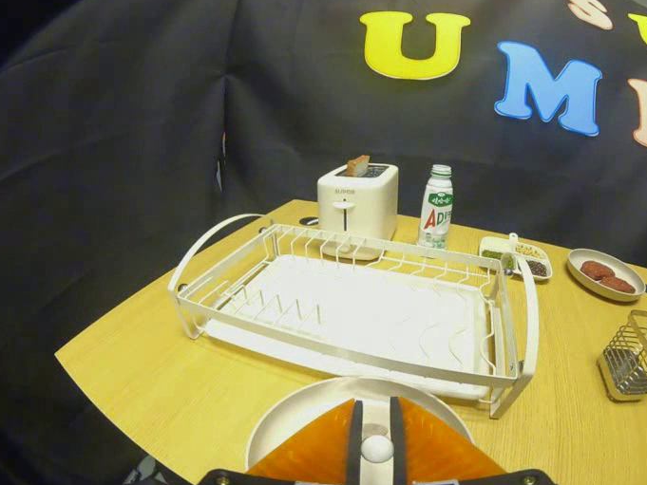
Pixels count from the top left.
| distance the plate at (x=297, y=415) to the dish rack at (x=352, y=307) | 22.0 centimetres. |
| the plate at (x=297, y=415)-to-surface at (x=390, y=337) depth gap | 13.4 centimetres. |
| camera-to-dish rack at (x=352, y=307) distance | 42.9 centimetres. |
